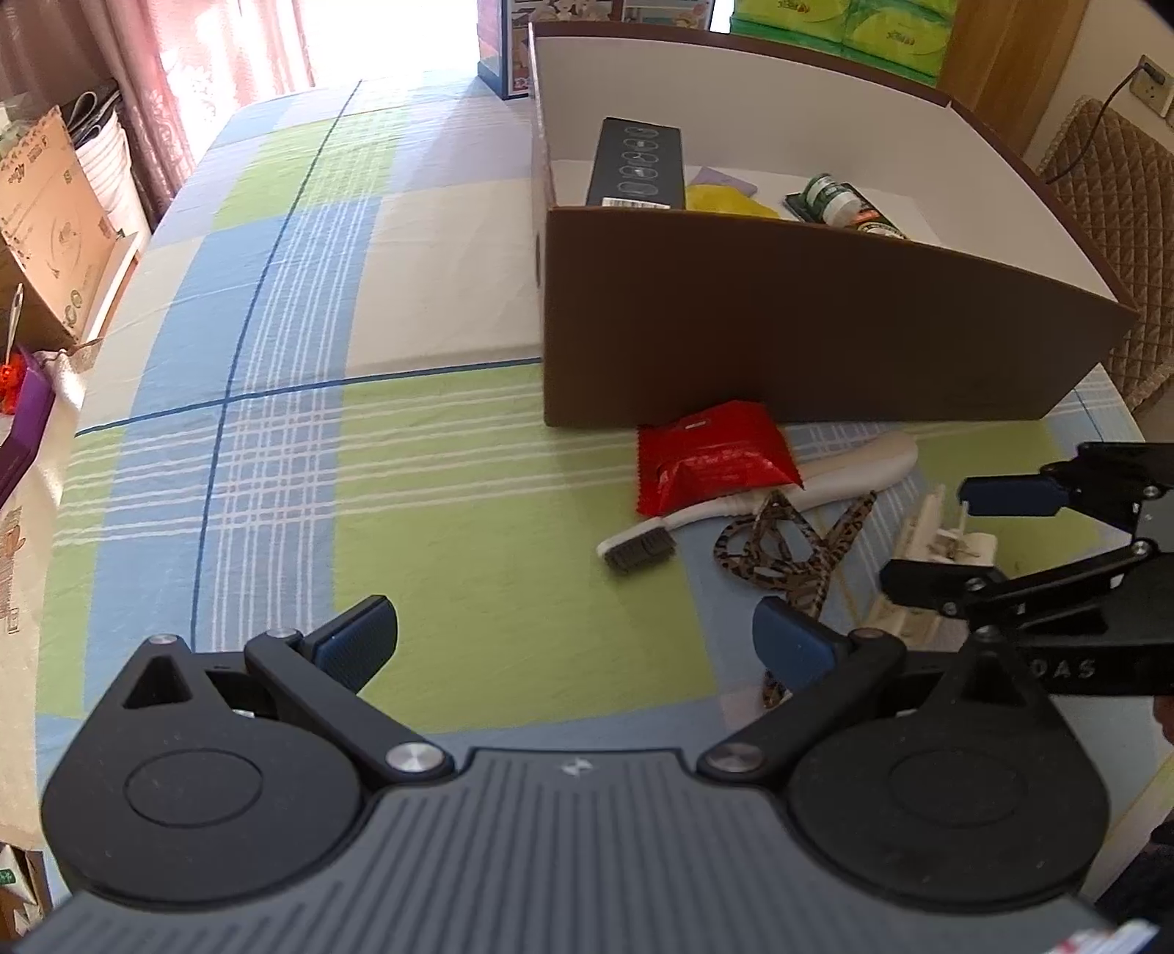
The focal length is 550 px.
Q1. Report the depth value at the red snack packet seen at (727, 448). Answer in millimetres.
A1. Approximately 217 mm.

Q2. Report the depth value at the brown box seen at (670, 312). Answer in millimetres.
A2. Approximately 188 mm.

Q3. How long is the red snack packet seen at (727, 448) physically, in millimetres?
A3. About 66 mm, I think.

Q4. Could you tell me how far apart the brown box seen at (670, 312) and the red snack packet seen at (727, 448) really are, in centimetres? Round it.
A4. Looks like 6 cm.

